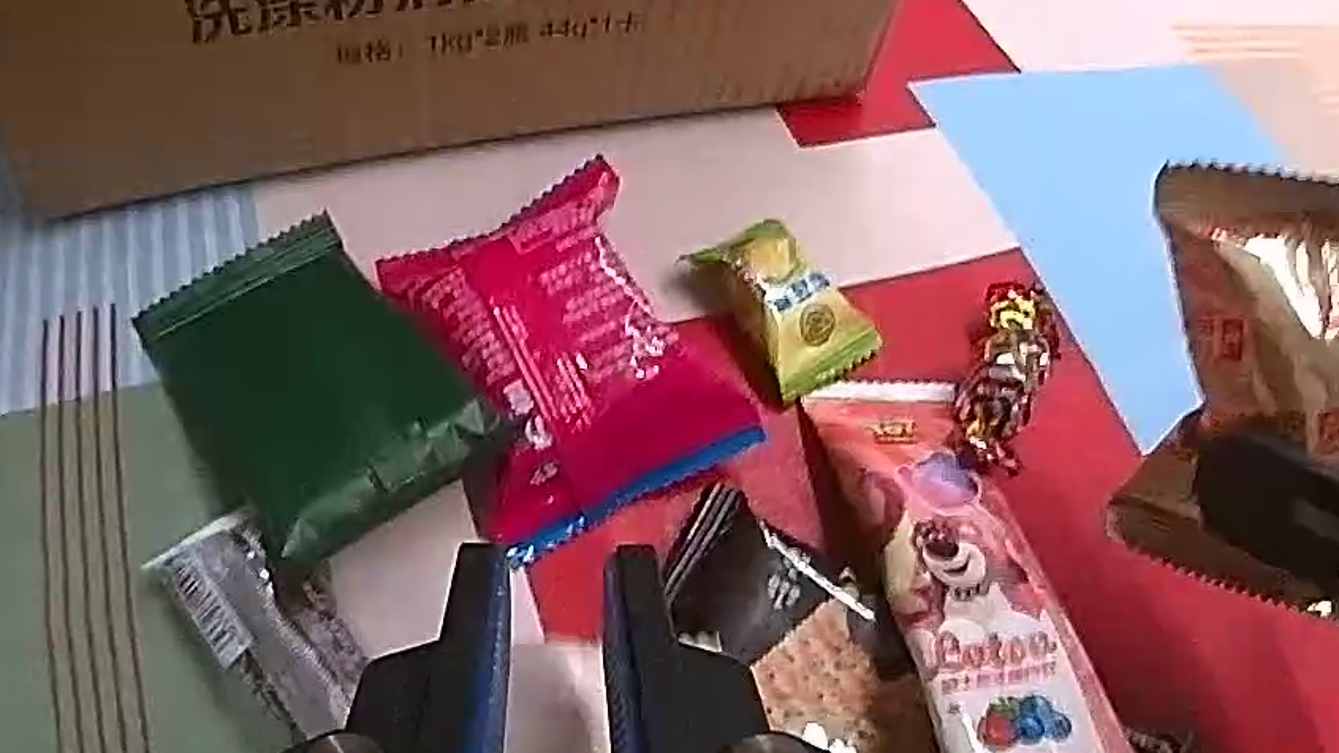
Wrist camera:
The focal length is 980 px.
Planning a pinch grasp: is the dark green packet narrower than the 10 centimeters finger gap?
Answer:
yes
